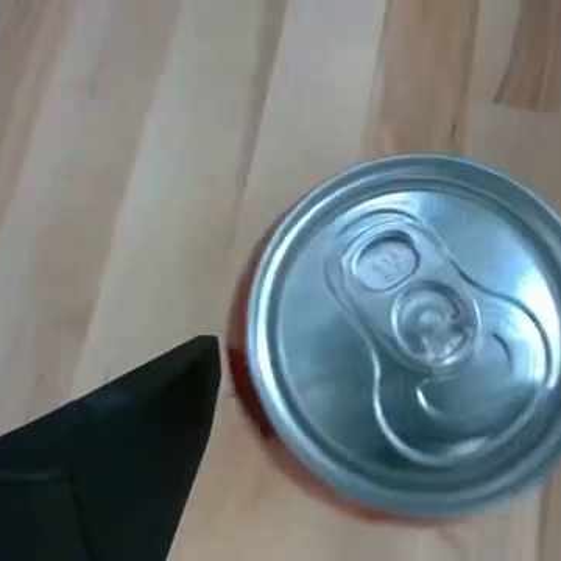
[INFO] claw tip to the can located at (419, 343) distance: 3.4 centimeters
